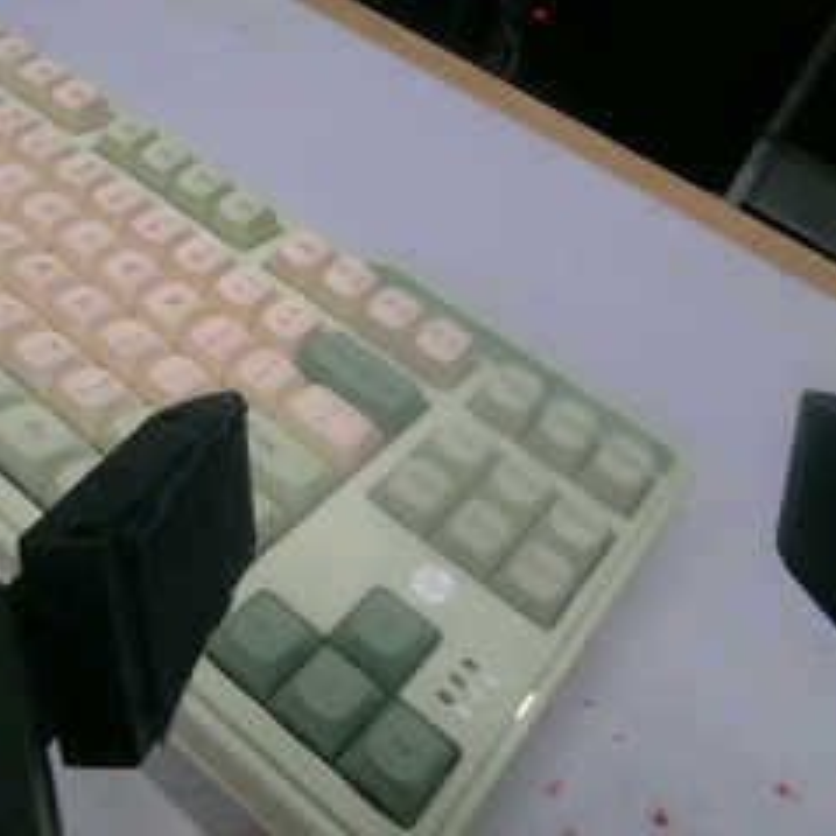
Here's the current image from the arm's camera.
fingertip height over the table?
4.1 inches
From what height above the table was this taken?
7.2 inches
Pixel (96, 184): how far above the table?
1.3 inches
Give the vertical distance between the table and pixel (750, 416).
0.0 inches
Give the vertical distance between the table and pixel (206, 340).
1.2 inches
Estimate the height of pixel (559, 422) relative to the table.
1.5 inches
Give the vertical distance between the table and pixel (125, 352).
1.2 inches
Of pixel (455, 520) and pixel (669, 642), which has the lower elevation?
pixel (669, 642)
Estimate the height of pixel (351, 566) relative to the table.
1.0 inches
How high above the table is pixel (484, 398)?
1.4 inches
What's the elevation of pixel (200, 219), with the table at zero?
1.2 inches
